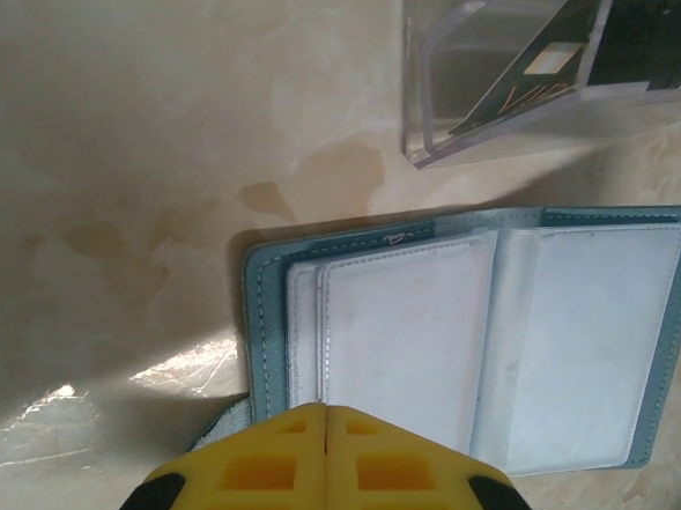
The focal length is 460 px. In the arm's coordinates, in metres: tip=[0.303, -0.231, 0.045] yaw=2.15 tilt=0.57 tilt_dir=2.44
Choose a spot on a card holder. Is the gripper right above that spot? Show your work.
Card holder: pixel (469, 338)
Where the gripper would land: (273, 371)
Offset right in the image ≈ 0.065 m
Offset up in the image ≈ -0.005 m (as if seen from straight overhead; perspective puts the point's pixel above the landing spot)
Image right, in the arm's axes = (cos(yaw), sin(yaw)) = (cos(2.15), sin(2.15)) = (-0.547, 0.837)
Image up, in the arm's axes = (-sin(yaw), cos(yaw)) = (-0.837, -0.547)
Move = offset right × image right + offset up × image up = 0.065 × (-0.547, 0.837) + (-0.005) × (-0.837, -0.547) = (-0.031, 0.057) m
New position = tip + move = (0.303, -0.231) + (-0.031, 0.057) = (0.272, -0.174) m
Length of the move = √((-0.031)² + 0.057²) = 0.065 m
Lined up (within 0.02 m)? 0.065 ≥ 0.02, so no
